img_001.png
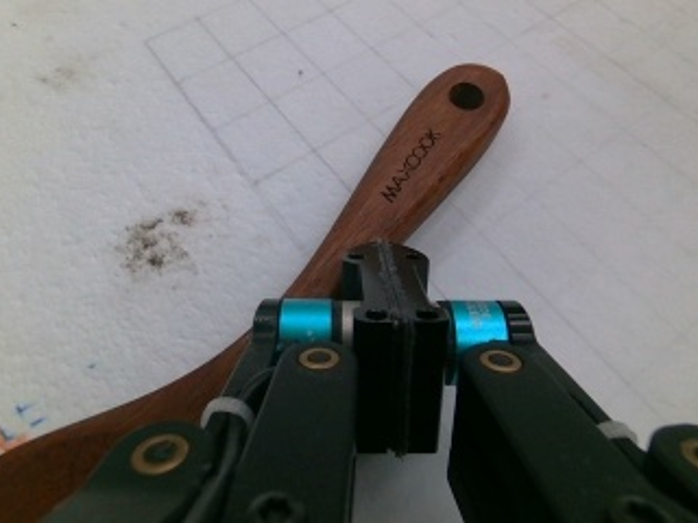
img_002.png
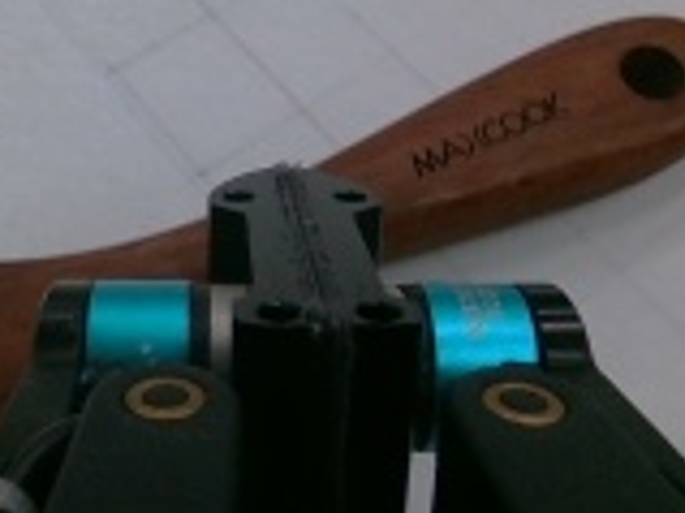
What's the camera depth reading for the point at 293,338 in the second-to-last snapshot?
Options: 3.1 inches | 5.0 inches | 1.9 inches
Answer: 3.1 inches
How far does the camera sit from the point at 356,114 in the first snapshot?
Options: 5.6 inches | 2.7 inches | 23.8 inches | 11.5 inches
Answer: 5.6 inches
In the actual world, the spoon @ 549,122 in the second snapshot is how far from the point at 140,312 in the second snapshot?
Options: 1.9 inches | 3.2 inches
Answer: 3.2 inches
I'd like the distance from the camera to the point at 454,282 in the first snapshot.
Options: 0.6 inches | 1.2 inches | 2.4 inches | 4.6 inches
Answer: 4.6 inches
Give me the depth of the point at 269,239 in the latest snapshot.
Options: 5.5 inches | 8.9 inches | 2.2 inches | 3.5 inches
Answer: 3.5 inches
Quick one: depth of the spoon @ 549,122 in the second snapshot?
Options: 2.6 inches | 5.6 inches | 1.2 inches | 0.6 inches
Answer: 5.6 inches
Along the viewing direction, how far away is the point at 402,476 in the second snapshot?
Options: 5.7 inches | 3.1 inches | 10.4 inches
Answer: 3.1 inches
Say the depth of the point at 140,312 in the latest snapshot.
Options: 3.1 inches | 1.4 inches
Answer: 3.1 inches
